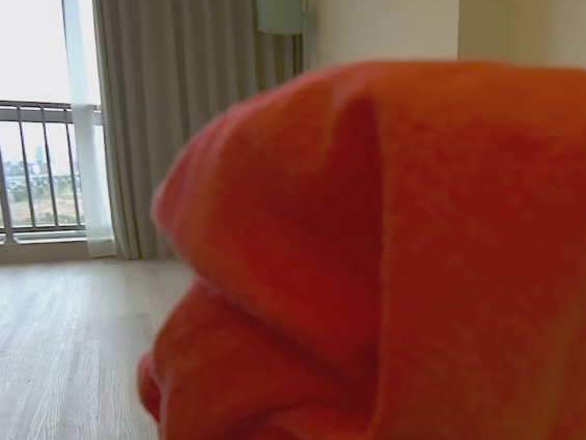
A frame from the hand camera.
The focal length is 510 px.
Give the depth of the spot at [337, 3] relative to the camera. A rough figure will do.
3.1 m.

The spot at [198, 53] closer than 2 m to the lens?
Nope.

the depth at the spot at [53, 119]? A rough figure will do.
3.4 m.

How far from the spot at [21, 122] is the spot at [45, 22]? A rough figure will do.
0.6 m.

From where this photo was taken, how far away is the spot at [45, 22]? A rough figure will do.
3.4 m.

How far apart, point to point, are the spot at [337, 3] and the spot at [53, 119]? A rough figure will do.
1.8 m.

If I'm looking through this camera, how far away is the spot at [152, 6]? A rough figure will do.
3.4 m.

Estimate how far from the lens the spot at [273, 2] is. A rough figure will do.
3.4 m.

